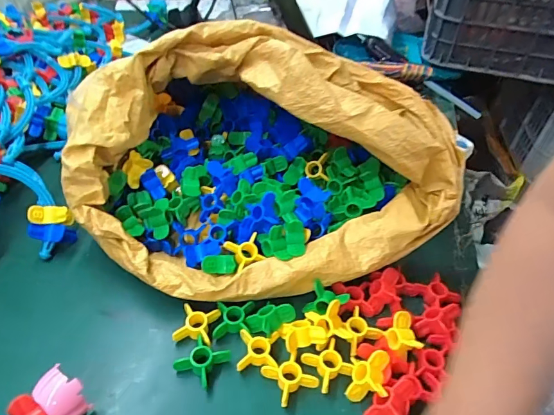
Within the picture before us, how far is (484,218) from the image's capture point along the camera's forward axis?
3.442 ft

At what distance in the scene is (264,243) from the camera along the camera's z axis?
0.478 metres

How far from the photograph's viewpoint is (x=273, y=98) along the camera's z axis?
1.592 feet

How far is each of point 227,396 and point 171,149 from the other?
0.325m

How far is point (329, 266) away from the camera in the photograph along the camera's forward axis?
45.0 centimetres

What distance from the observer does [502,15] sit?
69.4cm

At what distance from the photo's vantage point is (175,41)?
17.91 inches

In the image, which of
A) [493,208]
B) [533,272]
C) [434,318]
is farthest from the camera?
[493,208]

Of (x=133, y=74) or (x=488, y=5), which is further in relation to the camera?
(x=488, y=5)

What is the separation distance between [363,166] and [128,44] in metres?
0.580

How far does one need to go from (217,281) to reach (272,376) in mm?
117

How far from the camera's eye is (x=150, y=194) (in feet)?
1.717

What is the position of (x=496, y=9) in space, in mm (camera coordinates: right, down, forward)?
(381, -343, 692)

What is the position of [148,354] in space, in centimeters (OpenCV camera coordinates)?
(-13.5, 15.4, 41.7)

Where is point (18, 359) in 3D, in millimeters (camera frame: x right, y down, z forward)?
(-265, 156, 410)

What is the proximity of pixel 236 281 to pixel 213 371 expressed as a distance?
0.311 ft

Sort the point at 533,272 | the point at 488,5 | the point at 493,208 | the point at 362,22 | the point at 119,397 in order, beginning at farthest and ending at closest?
1. the point at 493,208
2. the point at 362,22
3. the point at 488,5
4. the point at 119,397
5. the point at 533,272

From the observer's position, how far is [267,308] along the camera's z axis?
0.439 meters

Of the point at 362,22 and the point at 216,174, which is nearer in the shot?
the point at 216,174

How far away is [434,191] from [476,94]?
784mm

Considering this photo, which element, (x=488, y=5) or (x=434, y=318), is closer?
(x=434, y=318)

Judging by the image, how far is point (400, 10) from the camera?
0.911m

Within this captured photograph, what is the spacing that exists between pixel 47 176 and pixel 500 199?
100.8cm
